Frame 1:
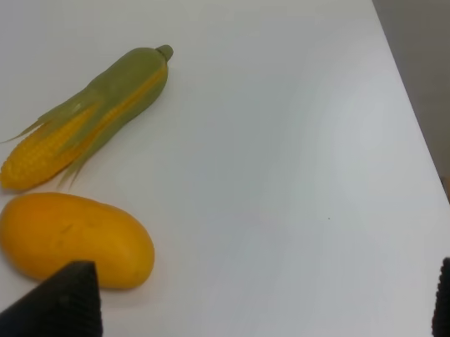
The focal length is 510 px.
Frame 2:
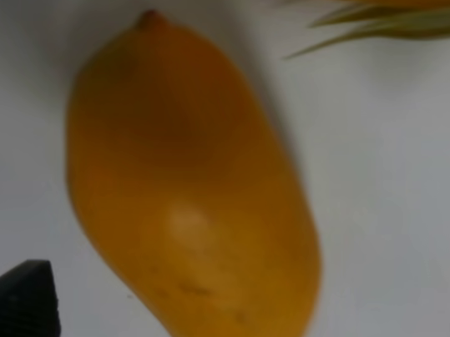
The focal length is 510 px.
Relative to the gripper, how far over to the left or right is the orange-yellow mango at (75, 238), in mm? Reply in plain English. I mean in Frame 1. Lining my fingers up with the orange-yellow mango at (75, 238) takes a sideways move of 125 mm to the left.
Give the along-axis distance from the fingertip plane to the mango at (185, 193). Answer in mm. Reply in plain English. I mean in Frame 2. Along where the gripper points, the separation between its tips and the mango at (185, 193) is 16 mm.
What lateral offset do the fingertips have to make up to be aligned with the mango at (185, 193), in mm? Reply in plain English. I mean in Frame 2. Laterally, the mango at (185, 193) lies away from the gripper tips by 21 mm to the left.
